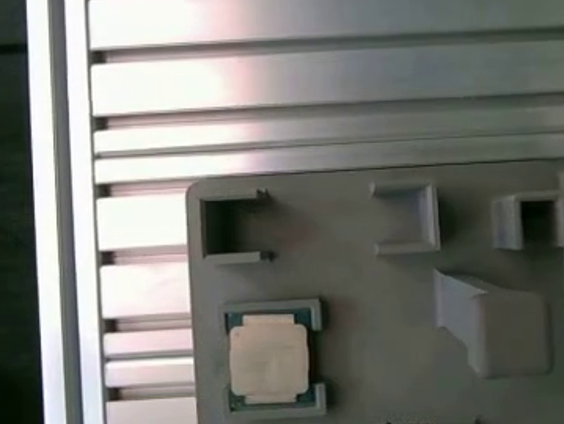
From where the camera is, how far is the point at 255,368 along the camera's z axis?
0.348 metres

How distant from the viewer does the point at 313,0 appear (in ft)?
1.221

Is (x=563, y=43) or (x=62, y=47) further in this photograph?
(x=62, y=47)

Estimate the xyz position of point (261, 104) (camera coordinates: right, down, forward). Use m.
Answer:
(-0.011, -0.064, 0.374)

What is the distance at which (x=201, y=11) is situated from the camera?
0.379m

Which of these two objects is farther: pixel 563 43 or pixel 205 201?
pixel 563 43

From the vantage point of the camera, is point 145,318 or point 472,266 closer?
point 472,266

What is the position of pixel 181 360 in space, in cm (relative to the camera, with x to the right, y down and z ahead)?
(-5.8, 8.7, 37.5)

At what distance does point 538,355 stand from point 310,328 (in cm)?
16.3

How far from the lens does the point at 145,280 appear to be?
14.90 inches

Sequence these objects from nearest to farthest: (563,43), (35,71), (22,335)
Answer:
(563,43) < (35,71) < (22,335)

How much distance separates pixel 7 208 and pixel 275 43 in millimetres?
1034

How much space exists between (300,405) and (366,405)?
0.127 ft

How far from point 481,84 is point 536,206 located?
3.28 inches

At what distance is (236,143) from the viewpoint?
0.375m

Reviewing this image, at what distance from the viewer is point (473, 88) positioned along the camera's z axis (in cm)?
36.1

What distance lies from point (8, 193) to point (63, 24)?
0.961 metres

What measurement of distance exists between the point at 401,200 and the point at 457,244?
0.137ft

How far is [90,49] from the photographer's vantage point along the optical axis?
15.23 inches

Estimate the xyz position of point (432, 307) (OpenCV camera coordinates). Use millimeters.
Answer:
(87, 55, 354)

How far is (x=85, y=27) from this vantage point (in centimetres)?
38.5

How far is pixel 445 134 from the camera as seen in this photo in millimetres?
362

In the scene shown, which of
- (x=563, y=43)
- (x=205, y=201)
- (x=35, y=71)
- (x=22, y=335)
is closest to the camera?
(x=205, y=201)
